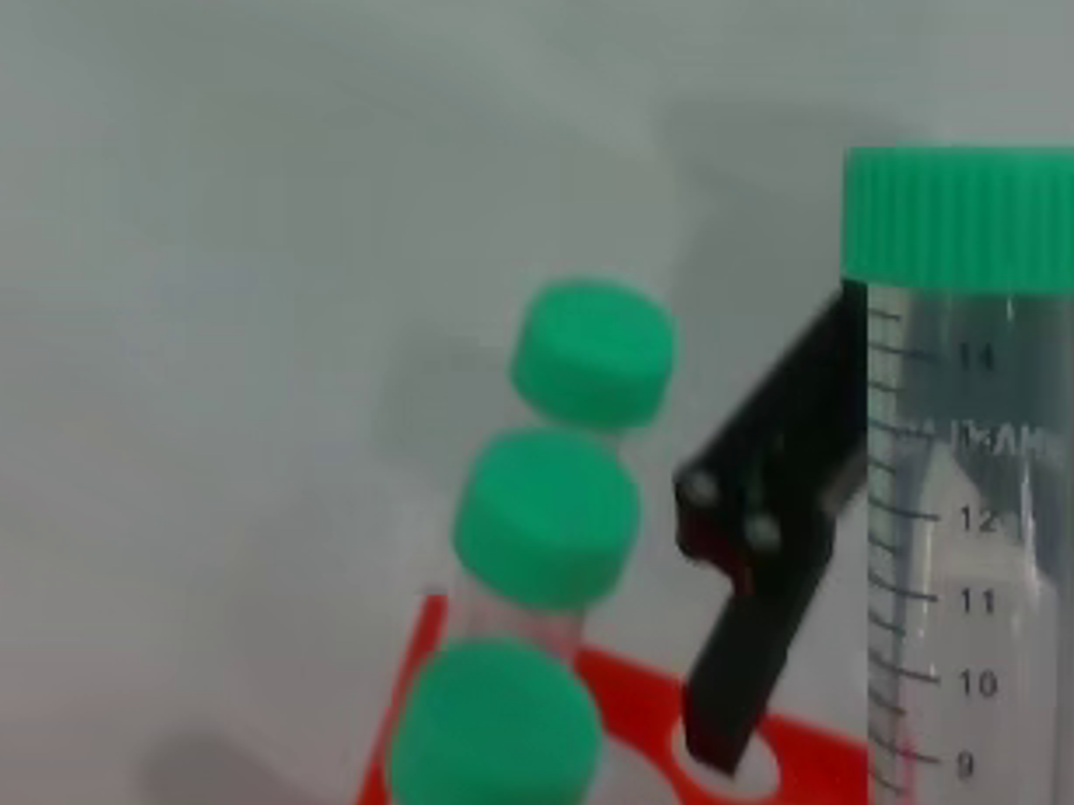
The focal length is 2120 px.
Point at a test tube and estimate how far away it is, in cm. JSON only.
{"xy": [554, 509], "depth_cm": 24.6}
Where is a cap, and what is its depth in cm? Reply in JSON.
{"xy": [498, 740], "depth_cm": 21.2}
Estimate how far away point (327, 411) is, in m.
0.432
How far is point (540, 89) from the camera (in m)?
0.569
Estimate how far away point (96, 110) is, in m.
0.503
